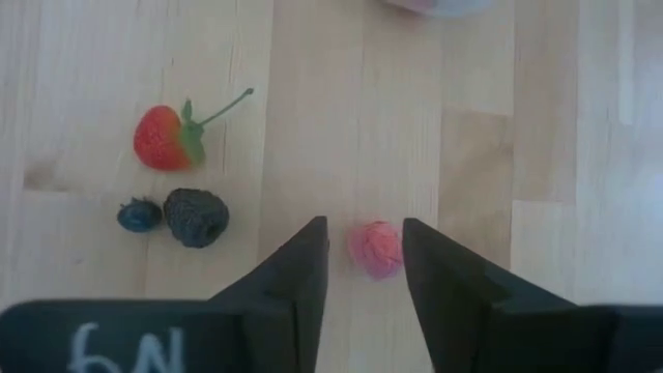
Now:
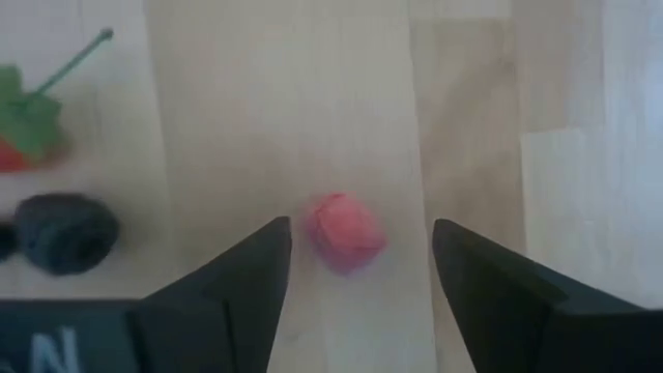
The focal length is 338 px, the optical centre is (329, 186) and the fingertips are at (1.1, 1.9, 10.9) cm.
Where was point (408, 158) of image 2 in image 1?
[430, 203]
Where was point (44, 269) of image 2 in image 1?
[180, 241]
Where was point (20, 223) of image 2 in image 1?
[171, 206]
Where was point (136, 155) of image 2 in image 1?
[246, 174]
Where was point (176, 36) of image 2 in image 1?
[290, 99]
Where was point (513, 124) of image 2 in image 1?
[507, 192]
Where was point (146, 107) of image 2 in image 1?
[258, 144]
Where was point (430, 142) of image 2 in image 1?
[446, 194]
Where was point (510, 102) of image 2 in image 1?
[506, 176]
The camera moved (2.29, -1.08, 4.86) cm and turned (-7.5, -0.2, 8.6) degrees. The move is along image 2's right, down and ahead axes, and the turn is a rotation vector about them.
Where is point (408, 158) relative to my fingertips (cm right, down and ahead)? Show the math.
In image 1: (430, 203)
Lens distortion: small
Without the rotation = (430, 203) rotated by (7.5, 0.2, -8.6) degrees = (430, 143)
Disparity in x = 430 - 408 = 22 px
Pixels from centre = 430 - 329 = 101 px
Depth = (focal length × move right - pixels from centre × move ahead) / disparity = (338 × 2.29 - 101 × 4.86) / 22 = (774.02 - 490.86) / 22 = 283.16 / 22 = 12.9 cm
Right of the camera = (x - centre x) × depth / focal length = (408 - 329) × 12.9 / 338 = 3.0 cm
Down from the camera = (y - centre y) × depth / focal length = (158 - 186) × 12.9 / 338 = -1.1 cm
From the fingertips = (right, down, depth) - fingertips = (3.0, -1.1, 12.9) - (1.1, 1.9, 10.9) = (1.9, -3.0, 2.0) cm
If I closed now, would that point be between the fingertips? no
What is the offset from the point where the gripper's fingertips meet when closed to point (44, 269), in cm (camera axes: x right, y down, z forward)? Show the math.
In image 1: (180, 241)
Lens distortion: small
Without the rotation = (180, 241) rotated by (7.5, 0.2, -8.6) degrees = (190, 217)
Disparity in x = 190 - 44 = 146 px
Pixels from centre = 190 - 329 = -139 px
Depth = (focal length × move right - pixels from centre × move ahead) / disparity = (338 × 2.29 - (-139) × 4.86) / 146 = (774.02 - (-675.54)) / 146 = 1449.56 / 146 = 9.9 cm
Right of the camera = (x - centre x) × depth / focal length = (44 - 329) × 9.9 / 338 = -8.3 cm
Down from the camera = (y - centre y) × depth / focal length = (269 - 186) × 9.9 / 338 = 2.4 cm
From the fingertips = (right, down, depth) - fingertips = (-8.3, 2.4, 9.9) - (1.1, 1.9, 10.9) = (-9.4, 0.5, -1.0) cm
If I closed now, would that point be between the fingertips? no
